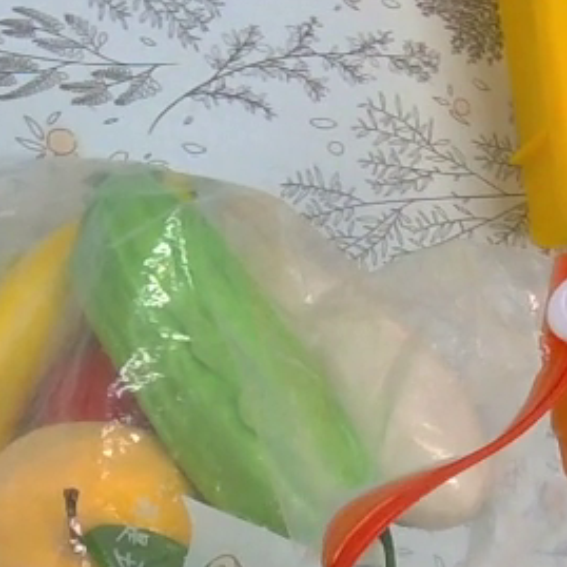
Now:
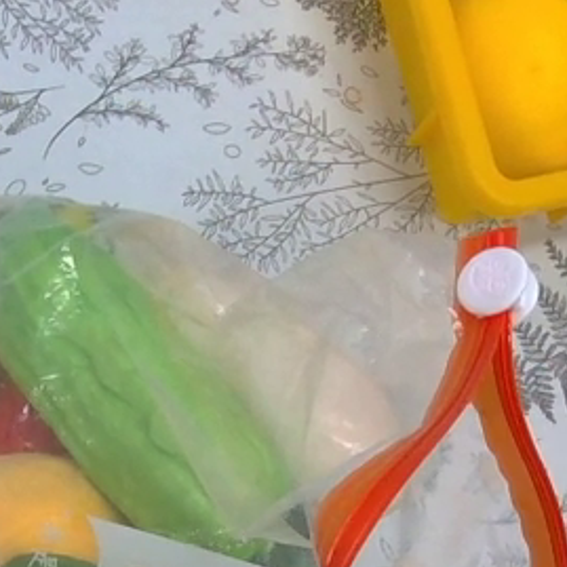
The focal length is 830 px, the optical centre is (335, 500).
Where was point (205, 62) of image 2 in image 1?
[320, 56]
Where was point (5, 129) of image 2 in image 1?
[114, 99]
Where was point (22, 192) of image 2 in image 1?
[124, 163]
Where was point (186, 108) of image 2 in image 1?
[295, 100]
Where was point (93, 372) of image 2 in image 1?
[191, 350]
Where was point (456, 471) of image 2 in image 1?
[519, 495]
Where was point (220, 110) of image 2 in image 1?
[328, 106]
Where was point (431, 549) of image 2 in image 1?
out of view
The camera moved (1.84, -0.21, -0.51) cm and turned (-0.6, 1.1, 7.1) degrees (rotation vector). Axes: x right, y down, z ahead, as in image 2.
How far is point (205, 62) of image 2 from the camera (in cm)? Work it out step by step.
Same point in image 1: (320, 56)
Lens distortion: small
Corrected for the turn = (320, 56) rotated by (0.6, -1.1, -7.1) degrees = (248, 51)
Parallax in x = 248 - 205 = 43 px
Pixels from centre = 248 - 335 = -87 px
Depth = (focal length * move right - pixels from centre * move ahead) / parallax = (830 * 1.84 - (-87) * (-0.51)) / 43 = (1527.2 - 44.37) / 43 = 1482.83 / 43 = 34.5 cm
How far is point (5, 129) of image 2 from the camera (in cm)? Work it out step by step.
Same point in image 1: (114, 99)
Lens distortion: small
Corrected for the turn = (114, 99) rotated by (0.6, -1.1, -7.1) degrees = (47, 118)
Parallax in x = 47 - 5 = 42 px
Pixels from centre = 47 - 335 = -288 px
Depth = (focal length * move right - pixels from centre * move ahead) / parallax = (830 * 1.84 - (-288) * (-0.51)) / 42 = (1527.2 - 146.88) / 42 = 1380.32 / 42 = 32.9 cm
